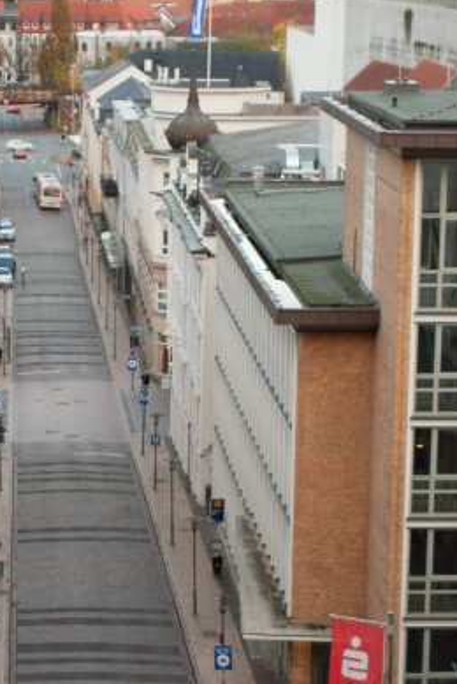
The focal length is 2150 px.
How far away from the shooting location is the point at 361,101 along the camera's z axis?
4654 cm

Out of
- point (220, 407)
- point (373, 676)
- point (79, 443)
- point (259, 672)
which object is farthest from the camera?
point (79, 443)

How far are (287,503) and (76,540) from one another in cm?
1767

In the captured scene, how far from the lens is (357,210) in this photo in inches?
1881

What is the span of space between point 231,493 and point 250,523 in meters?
5.07

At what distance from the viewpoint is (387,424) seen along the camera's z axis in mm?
44221

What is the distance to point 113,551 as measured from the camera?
2457 inches

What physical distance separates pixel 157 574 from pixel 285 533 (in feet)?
43.7

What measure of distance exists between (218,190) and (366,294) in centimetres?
2400

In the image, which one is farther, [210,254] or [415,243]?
[210,254]

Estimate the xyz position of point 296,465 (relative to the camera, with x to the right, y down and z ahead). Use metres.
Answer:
(1.45, 2.63, 46.11)

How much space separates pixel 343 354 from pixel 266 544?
6879 mm

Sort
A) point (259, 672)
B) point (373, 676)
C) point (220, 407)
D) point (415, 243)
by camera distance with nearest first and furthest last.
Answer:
point (373, 676) → point (415, 243) → point (259, 672) → point (220, 407)

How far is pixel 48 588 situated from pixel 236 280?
985cm

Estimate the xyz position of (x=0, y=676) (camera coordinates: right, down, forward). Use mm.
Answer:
(-5384, 7906, 50597)

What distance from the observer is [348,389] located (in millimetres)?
45903

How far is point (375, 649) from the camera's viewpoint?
115ft

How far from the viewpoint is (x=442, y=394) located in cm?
4388

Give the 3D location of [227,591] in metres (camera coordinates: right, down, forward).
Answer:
(-0.02, 6.59, 56.74)

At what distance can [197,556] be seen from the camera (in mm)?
60817

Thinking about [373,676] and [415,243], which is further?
[415,243]

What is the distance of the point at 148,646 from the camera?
5305 cm

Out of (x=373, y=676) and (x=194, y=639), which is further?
(x=194, y=639)
